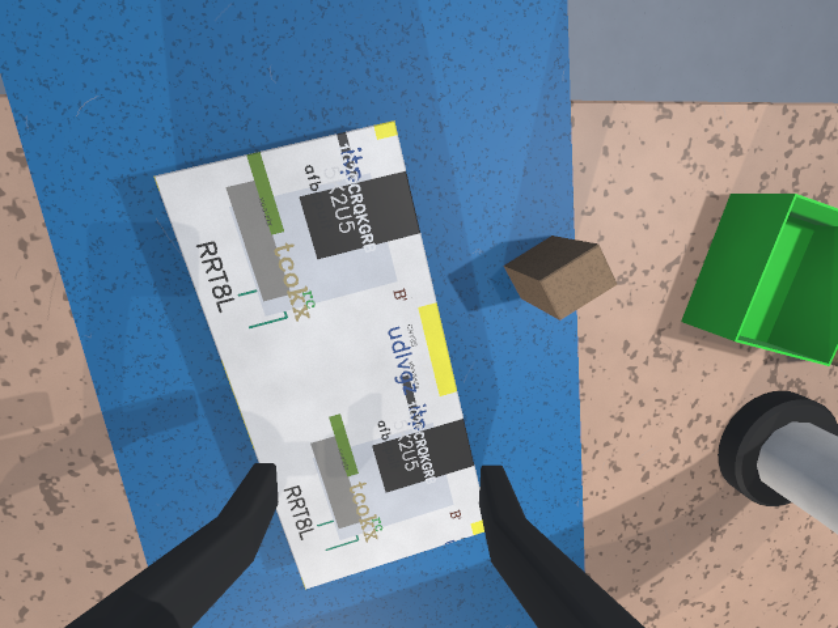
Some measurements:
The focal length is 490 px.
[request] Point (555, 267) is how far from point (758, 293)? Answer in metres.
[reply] 0.193m.
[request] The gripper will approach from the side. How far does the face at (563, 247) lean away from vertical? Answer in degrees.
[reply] 0 degrees.
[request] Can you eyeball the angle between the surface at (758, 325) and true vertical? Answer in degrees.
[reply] 90 degrees.
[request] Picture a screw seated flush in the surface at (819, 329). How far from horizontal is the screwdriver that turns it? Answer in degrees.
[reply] 0 degrees.
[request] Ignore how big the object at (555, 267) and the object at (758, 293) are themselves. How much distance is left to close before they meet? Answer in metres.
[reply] 0.097m.
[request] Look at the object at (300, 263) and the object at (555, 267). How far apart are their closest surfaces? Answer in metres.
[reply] 0.053m.
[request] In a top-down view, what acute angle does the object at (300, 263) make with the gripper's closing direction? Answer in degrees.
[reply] 76 degrees.
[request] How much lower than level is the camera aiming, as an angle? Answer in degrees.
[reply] 74 degrees.
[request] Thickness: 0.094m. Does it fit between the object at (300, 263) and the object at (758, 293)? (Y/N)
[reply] Y.
